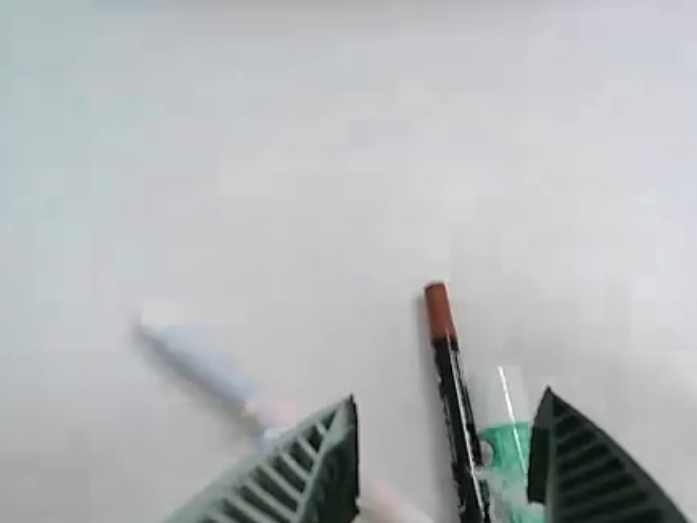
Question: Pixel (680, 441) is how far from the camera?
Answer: About 249 millimetres.

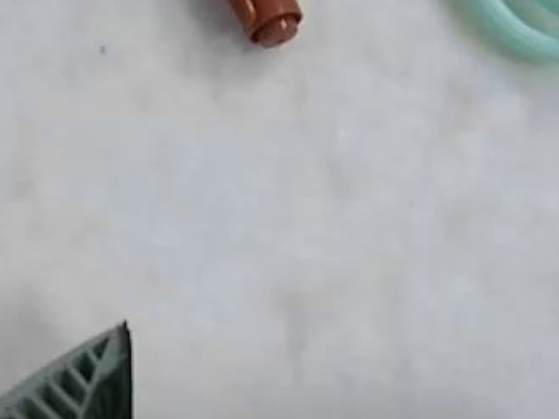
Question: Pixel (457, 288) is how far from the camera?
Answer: About 174 millimetres.

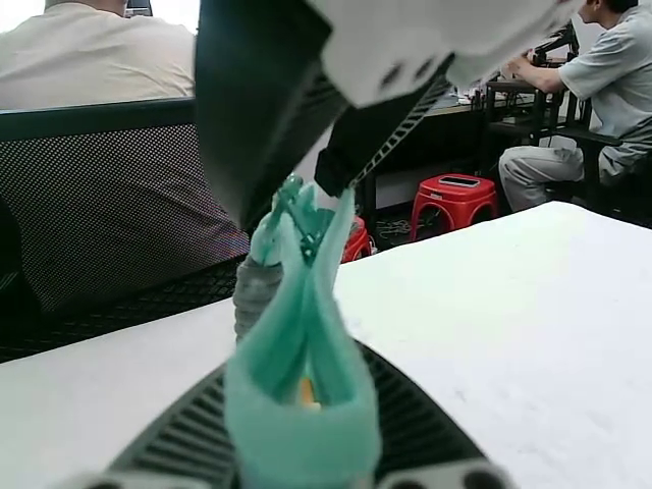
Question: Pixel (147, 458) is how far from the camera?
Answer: About 82 millimetres.

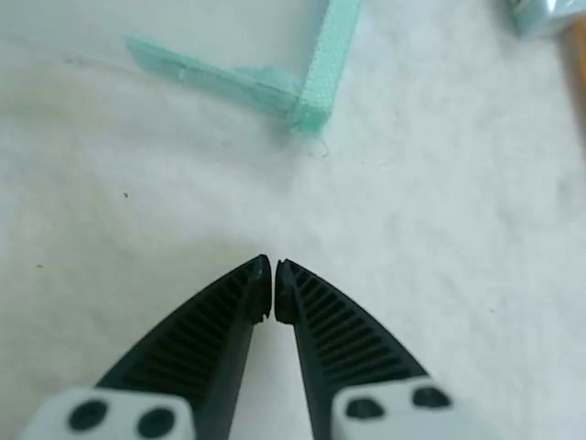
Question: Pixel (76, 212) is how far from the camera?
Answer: About 165 millimetres.

